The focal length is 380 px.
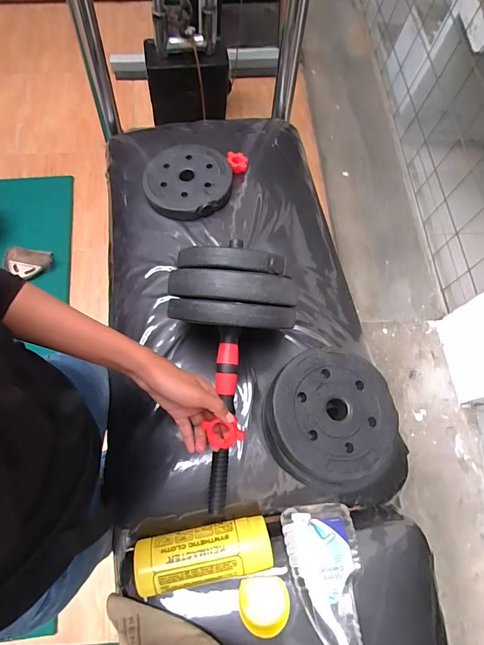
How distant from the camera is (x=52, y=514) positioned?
0.331 metres

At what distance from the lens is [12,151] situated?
150.6cm

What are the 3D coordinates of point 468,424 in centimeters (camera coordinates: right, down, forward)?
(69.3, 31.4, 122.2)

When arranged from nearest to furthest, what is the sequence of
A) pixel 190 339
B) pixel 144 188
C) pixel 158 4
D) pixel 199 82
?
1. pixel 190 339
2. pixel 144 188
3. pixel 199 82
4. pixel 158 4

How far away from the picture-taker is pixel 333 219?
1.454 meters

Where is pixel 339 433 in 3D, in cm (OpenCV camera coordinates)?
(12.7, 14.8, 51.6)

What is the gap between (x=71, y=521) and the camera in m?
0.361

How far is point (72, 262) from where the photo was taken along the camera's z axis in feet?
4.549

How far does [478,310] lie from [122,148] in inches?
43.43

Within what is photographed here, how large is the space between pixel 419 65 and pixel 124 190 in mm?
1378

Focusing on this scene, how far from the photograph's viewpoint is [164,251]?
0.673 meters

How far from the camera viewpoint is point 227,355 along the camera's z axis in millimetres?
546

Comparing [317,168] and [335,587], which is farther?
[317,168]

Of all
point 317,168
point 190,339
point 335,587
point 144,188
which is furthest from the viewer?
point 317,168

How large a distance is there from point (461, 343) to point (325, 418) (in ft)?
3.019

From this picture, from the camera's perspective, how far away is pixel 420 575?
0.577 meters

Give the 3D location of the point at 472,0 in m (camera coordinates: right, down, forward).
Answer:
(0.740, -1.048, 1.273)

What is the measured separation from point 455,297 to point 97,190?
55.73 inches

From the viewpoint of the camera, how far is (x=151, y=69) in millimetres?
952

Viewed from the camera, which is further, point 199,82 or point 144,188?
point 199,82

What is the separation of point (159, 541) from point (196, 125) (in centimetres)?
82.4

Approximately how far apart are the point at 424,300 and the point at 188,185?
1033 mm

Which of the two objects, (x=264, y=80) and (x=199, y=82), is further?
(x=264, y=80)
